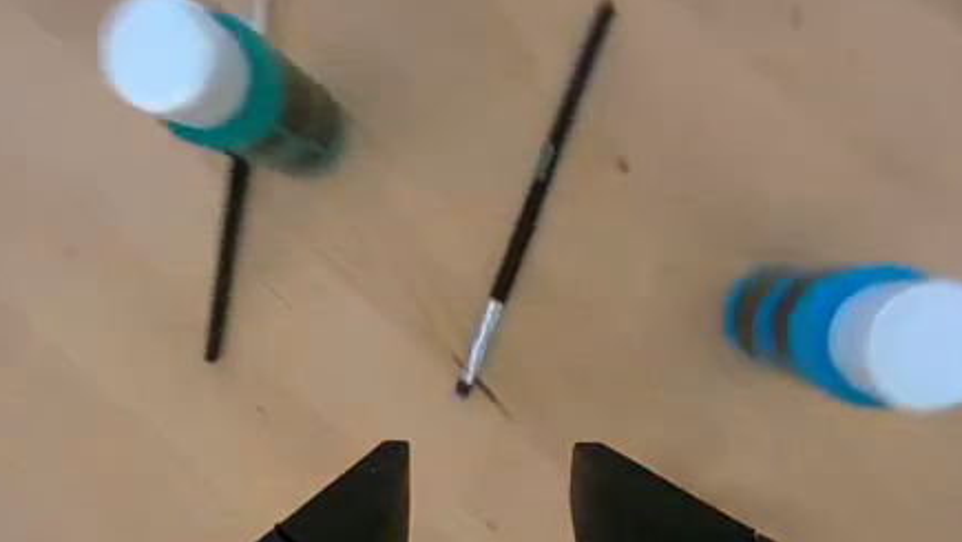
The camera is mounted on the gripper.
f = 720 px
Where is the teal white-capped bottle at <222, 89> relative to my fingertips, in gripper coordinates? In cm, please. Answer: The fingertips will meet the teal white-capped bottle at <222, 89> after a gripper-frame move of 5.6 cm to the left, 5.5 cm up and 7.7 cm forward.
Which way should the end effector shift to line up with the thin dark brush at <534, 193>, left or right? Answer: Pretty sure it's right.
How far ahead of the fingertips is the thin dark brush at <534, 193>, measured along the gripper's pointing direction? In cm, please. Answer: Approximately 14.9 cm.
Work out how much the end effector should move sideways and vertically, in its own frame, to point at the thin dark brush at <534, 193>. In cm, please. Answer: The in-plane displacement from the gripper axis to the thin dark brush at <534, 193> amounts to 2.7 cm to the right and 2.2 cm up.
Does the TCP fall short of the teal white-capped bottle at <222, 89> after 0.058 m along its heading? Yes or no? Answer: yes
